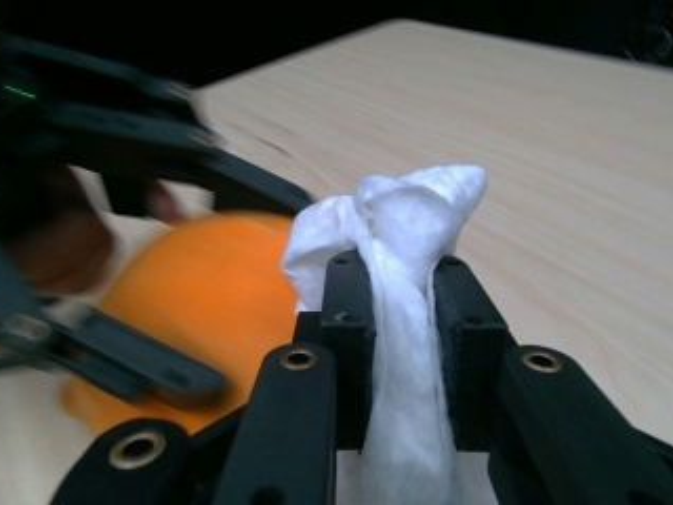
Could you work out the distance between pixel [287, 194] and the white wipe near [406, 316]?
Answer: about 6.8 cm
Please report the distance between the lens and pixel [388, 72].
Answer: about 49.4 cm
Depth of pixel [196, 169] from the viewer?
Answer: about 14.5 cm
